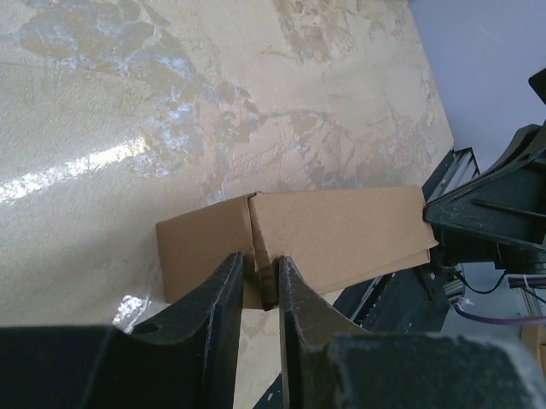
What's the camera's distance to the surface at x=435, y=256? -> 46.6 cm
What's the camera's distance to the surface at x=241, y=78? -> 27.8 cm
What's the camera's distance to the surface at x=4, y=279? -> 15.4 cm
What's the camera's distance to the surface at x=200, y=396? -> 6.2 cm
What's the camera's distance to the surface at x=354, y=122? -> 39.3 cm
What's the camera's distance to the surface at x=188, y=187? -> 22.8 cm
